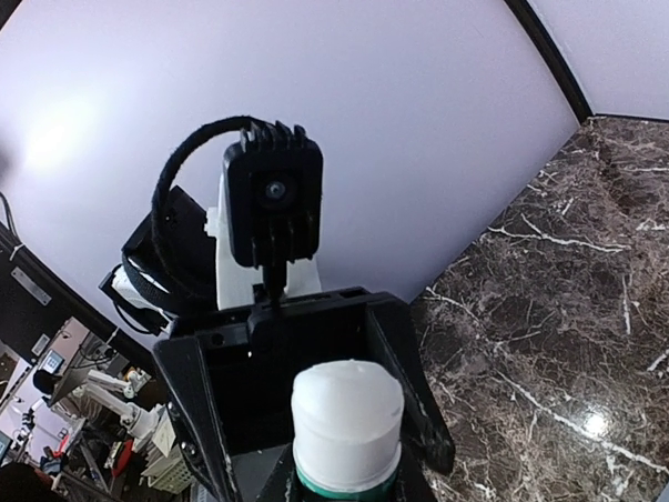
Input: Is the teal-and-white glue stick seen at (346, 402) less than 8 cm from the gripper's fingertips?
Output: yes
